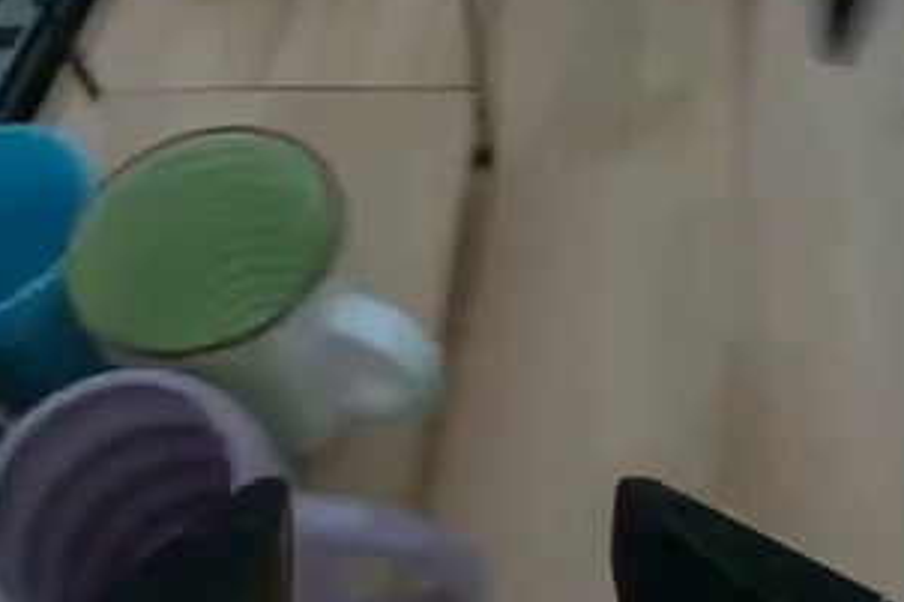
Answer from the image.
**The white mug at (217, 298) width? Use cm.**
6.8 cm

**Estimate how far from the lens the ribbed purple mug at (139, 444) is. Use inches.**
11.3 in

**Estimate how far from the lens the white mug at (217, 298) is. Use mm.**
319 mm

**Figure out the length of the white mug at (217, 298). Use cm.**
11.7 cm

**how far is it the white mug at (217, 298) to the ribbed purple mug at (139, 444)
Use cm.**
5.9 cm

